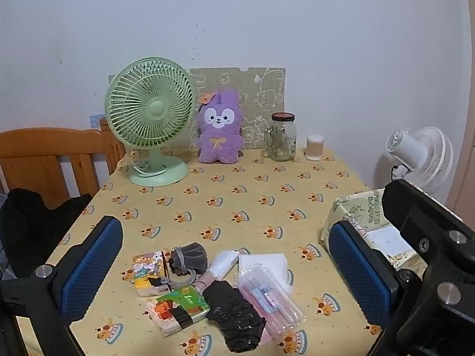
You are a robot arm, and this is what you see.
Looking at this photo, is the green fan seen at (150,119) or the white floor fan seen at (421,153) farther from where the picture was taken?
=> The white floor fan
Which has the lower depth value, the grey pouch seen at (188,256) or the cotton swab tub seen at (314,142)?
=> The grey pouch
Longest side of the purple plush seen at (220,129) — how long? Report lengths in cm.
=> 23.1cm
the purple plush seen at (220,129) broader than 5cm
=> Yep
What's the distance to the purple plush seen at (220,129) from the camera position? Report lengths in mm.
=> 750mm
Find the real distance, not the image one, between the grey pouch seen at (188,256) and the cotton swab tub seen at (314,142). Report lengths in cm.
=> 55.7cm
